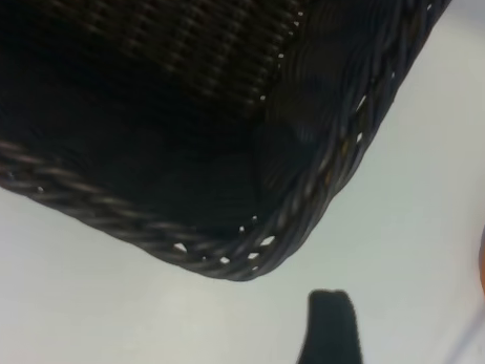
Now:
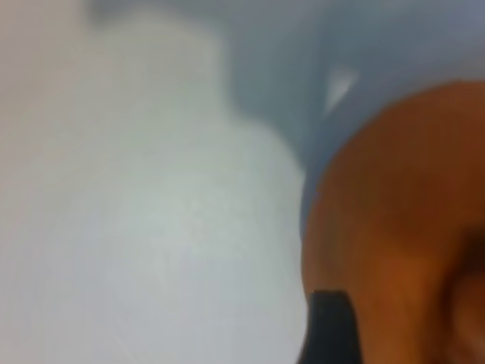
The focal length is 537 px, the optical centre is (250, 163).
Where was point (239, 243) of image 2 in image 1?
[405, 265]
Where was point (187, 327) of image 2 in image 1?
[355, 304]
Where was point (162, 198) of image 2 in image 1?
[372, 222]
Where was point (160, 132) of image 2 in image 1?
[387, 186]
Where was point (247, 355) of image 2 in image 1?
[382, 336]
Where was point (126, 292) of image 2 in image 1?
[331, 268]
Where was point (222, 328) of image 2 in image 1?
[374, 313]
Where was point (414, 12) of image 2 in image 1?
out of view
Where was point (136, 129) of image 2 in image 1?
[376, 179]
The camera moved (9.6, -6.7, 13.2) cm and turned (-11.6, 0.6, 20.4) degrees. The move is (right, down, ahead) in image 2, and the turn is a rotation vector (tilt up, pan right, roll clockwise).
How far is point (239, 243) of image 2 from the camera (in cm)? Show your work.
Same point in image 1: (405, 265)
Lens distortion: small
Corrected for the turn = (405, 265) rotated by (11.6, -0.6, -20.4) degrees = (404, 99)
Disparity in x = 404 - 239 = 165 px
Pixels from centre = 404 - 250 = 154 px
Depth = (focal length * move right - pixels from centre * move ahead) / disparity = (537 * 9.6 - 154 * 13.2) / 165 = (5155.2 - 2032.8) / 165 = 3122.4 / 165 = 18.9 cm
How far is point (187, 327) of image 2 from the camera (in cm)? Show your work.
Same point in image 1: (355, 304)
Lens distortion: small
Corrected for the turn = (355, 304) rotated by (11.6, -0.6, -20.4) degrees = (369, 151)
Disparity in x = 369 - 187 = 182 px
Pixels from centre = 369 - 250 = 119 px
Depth = (focal length * move right - pixels from centre * move ahead) / disparity = (537 * 9.6 - 119 * 13.2) / 182 = (5155.2 - 1570.8) / 182 = 3584.4 / 182 = 19.7 cm
